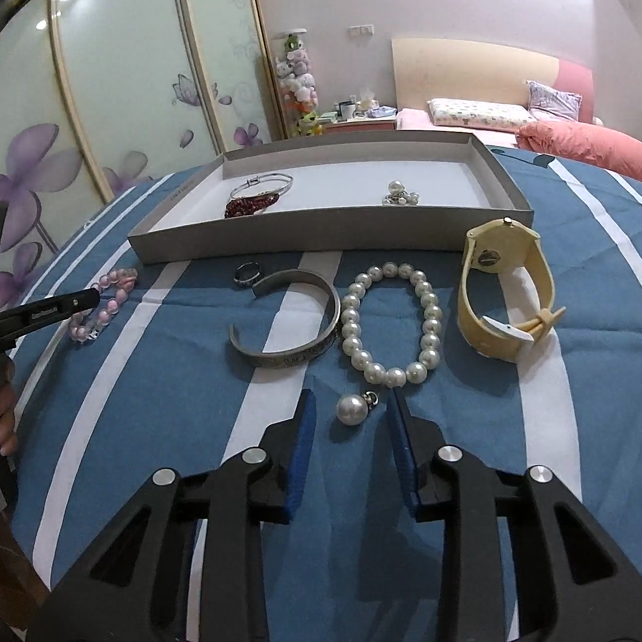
<question>Which way does the beige watch travel if it's shoved outward, away from the photo's middle, left or right?</question>
<answer>right</answer>
<question>Which vertical rule-of-thirds line is the beige watch farther from: left or right?</question>
<answer>left</answer>
<question>If the tray located at (441, 217) swapped spots with whatever lies at the centre of the frame, would the tray located at (441, 217) head right or left?</question>
<answer>left</answer>
